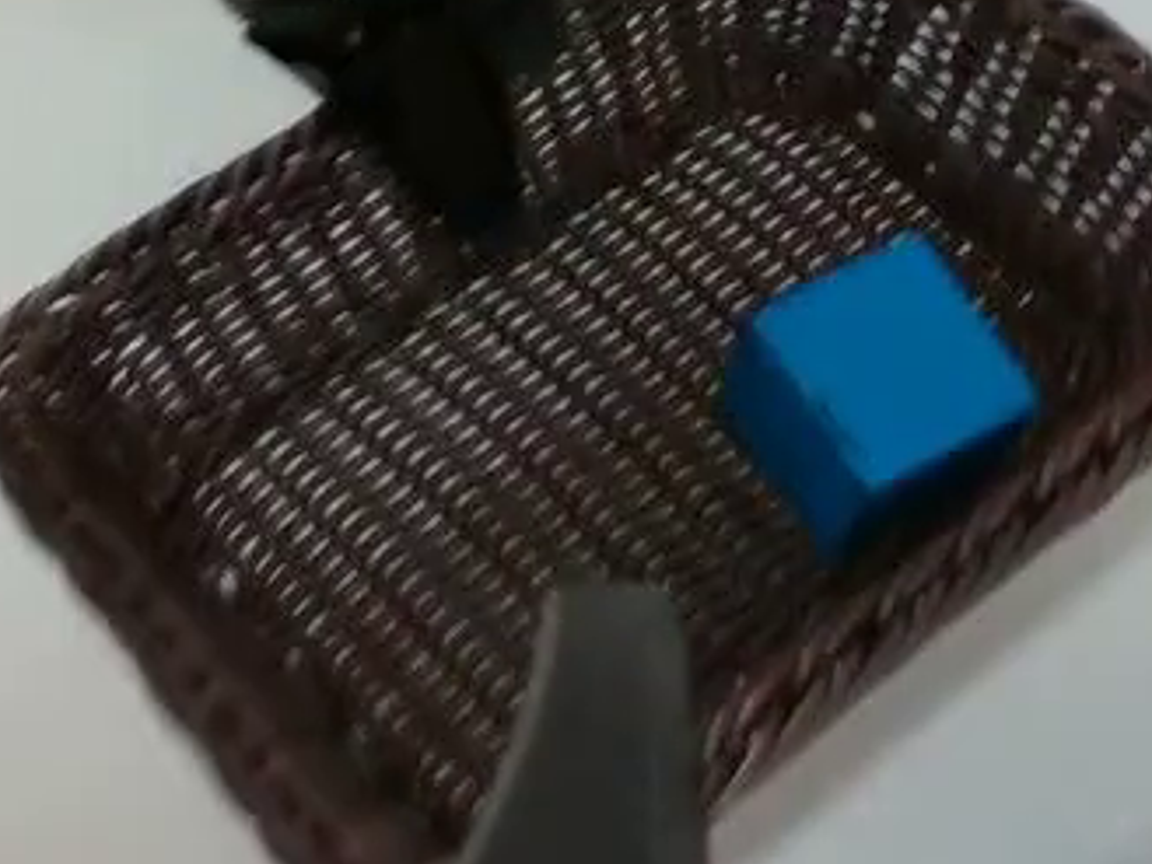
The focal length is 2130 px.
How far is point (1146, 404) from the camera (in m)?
0.529
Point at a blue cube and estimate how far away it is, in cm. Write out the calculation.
Pixel: (870, 376)
Edges: (752, 463), (975, 310)
Span in the image = √((975 − 752)² + (463 − 310)²) = 270 px
Real span ≈ 7.5 cm
Depth = focal length × real span ÷ span in the image = 2130 × 7.5 ÷ 270 = 59.2 cm
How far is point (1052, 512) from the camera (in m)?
0.508
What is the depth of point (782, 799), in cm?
53.3
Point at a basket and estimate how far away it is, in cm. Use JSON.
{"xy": [316, 438], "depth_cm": 60.9}
